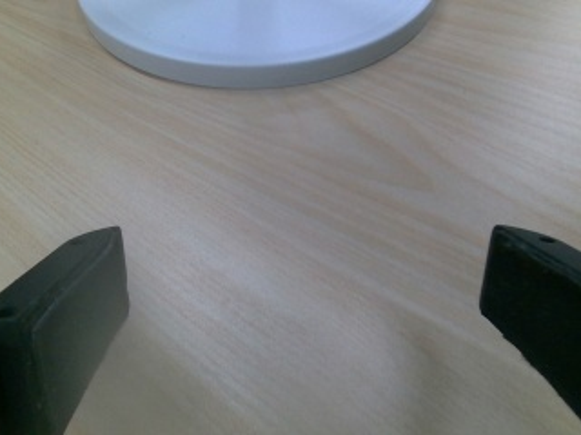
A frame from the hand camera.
What's the camera's distance to point <482, 77>? Roughly is fine. Tell me briefly. Answer: Looks like 188 millimetres.
In this picture, how far from the camera is point <514, 374>? Roughly is fine. Tell me briefly. Answer: Estimated at 117 millimetres.
In three-dimensional space, how far apart are point <487, 232> and point <498, 343>? Roughly is fine. Tell me briefly. Answer: Just about 39 millimetres.
What's the camera's distance to point <318, 269>? Roughly is fine. Tell me briefly. Answer: 133 millimetres.
Checking: how far is point <364, 290> from my camera right now? Roughly is fine. Answer in a sentence. Answer: It's roughly 129 millimetres from the lens.
camera to point <367, 285> distance pls
Roughly is fine. Tell me briefly. Answer: Approximately 130 millimetres.
Looking at this photo, what's the depth of point <487, 232>? Roughly is fine. Answer in a sentence. Answer: The camera is 142 millimetres from point <487, 232>.
